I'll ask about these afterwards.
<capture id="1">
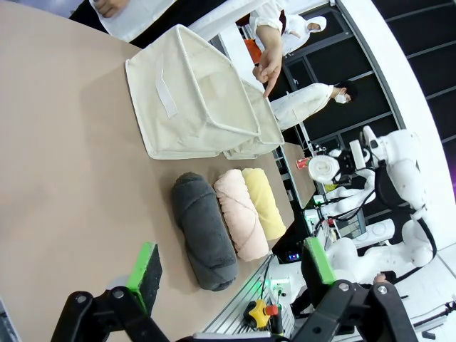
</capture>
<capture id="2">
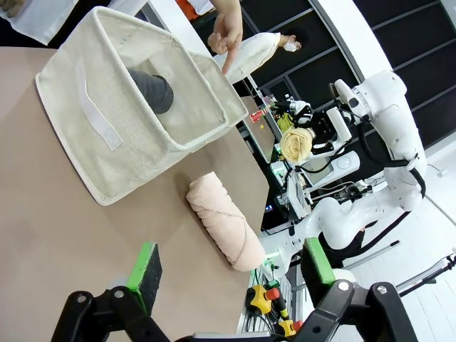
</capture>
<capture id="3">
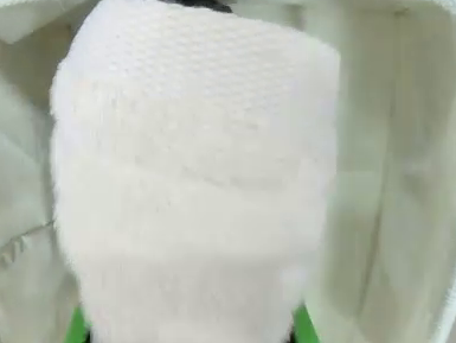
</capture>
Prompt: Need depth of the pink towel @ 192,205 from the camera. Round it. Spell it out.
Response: Nine centimetres.

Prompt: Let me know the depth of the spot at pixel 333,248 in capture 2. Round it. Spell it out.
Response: Ninety-one centimetres.

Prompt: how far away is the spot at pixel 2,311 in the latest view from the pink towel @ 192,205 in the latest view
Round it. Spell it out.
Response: Eighteen centimetres.

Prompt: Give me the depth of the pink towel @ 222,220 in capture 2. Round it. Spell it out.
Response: Forty-eight centimetres.

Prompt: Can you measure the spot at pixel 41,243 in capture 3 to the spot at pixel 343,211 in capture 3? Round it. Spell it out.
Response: Nineteen centimetres.

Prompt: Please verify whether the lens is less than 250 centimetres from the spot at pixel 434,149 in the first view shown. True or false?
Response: False.

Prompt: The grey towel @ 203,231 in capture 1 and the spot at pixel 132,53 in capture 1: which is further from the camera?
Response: The spot at pixel 132,53 in capture 1.

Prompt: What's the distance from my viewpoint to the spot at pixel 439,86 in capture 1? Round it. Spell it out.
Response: Three hundred twenty-seven centimetres.

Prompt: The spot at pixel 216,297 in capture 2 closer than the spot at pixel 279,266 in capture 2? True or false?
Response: True.

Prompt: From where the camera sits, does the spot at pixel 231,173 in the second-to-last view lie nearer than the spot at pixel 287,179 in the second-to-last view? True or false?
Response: True.

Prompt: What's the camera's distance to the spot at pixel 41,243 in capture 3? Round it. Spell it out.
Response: Twenty-four centimetres.

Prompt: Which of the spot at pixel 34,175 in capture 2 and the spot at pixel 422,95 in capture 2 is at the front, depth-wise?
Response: The spot at pixel 34,175 in capture 2.

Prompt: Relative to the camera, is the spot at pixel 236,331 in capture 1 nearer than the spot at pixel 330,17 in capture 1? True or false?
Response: True.

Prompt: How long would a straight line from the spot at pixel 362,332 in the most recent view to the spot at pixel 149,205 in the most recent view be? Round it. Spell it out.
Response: Twenty-five centimetres.

